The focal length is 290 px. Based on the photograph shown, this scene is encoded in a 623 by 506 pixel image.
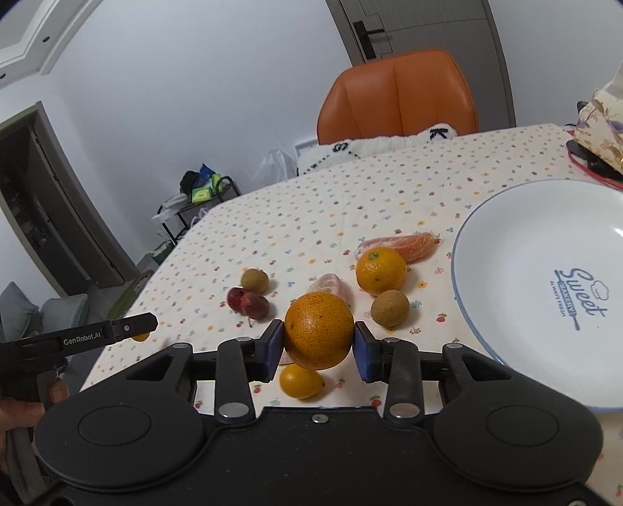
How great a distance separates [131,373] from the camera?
66 mm

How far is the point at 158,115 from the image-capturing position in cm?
164.3

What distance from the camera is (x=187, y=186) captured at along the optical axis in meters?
1.822

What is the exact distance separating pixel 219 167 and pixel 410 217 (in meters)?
1.862

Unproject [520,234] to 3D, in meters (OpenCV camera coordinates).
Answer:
(0.162, -0.018, 0.196)

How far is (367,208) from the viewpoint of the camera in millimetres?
344

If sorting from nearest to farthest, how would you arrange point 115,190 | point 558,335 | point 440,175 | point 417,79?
point 558,335
point 440,175
point 417,79
point 115,190

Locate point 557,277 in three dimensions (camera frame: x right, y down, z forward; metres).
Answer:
(0.173, 0.015, 0.160)

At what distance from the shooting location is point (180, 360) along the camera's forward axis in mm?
77

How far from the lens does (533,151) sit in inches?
12.29

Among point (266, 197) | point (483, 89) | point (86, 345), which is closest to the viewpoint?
point (86, 345)

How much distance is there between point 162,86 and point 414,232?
2.037 m

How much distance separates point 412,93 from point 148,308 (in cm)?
76.6

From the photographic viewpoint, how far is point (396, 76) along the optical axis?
67.6 cm

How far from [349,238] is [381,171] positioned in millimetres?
167

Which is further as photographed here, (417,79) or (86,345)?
(417,79)

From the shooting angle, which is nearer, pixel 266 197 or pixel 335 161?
pixel 266 197

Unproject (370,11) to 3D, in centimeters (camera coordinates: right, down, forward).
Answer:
(26.7, -131.7, 111.9)

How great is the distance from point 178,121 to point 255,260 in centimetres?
185.4

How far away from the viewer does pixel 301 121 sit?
1612mm

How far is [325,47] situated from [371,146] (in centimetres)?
106.4

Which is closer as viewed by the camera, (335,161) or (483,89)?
(335,161)

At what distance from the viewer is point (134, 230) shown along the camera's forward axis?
2360 millimetres
